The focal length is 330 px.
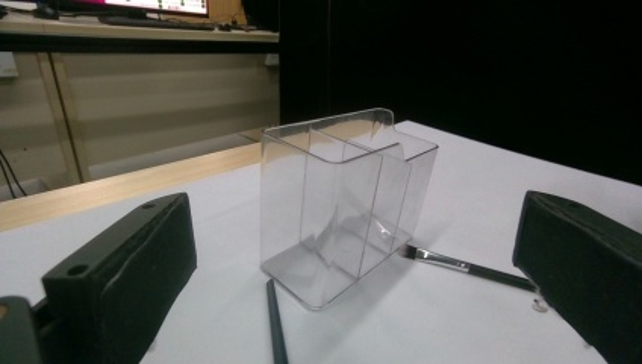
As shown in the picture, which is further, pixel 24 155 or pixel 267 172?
pixel 24 155

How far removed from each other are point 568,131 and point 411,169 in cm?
99.3

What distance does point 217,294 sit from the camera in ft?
0.681

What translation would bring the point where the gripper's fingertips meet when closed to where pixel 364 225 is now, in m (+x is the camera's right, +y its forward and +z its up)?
(0.017, 0.090, -0.019)

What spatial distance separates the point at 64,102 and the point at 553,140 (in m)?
1.599

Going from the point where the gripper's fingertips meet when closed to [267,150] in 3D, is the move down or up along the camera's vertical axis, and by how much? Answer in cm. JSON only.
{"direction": "up", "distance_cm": 2.5}

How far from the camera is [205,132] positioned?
5.203 feet

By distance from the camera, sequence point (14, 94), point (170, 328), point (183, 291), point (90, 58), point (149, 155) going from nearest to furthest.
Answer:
point (170, 328)
point (183, 291)
point (14, 94)
point (90, 58)
point (149, 155)

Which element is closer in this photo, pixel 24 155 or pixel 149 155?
pixel 24 155

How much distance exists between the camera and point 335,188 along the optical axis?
167 mm

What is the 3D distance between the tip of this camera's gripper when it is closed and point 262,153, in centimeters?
9.5

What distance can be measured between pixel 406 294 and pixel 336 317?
0.179 feet

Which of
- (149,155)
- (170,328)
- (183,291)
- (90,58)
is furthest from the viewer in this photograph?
(149,155)

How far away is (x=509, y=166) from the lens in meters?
0.468

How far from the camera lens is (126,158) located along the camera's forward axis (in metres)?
1.354

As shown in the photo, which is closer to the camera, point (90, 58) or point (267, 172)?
point (267, 172)

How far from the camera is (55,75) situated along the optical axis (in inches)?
42.37

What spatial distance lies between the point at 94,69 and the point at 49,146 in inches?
12.34

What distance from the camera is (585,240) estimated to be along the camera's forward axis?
63mm

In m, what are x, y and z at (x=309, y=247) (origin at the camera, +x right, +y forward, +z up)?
(-0.007, 0.191, -0.038)

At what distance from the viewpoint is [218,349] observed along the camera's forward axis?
0.174 metres

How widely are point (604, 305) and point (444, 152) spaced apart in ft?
1.504

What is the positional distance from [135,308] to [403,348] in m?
0.166

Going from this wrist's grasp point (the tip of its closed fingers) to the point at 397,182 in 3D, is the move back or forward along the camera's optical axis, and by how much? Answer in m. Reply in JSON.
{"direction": "forward", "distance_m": 0.102}

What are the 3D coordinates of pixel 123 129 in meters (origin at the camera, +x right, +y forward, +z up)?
(-0.790, 1.302, 0.209)

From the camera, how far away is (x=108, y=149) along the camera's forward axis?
1289mm

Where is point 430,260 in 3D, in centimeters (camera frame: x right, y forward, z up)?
(8.6, 25.9, -6.2)
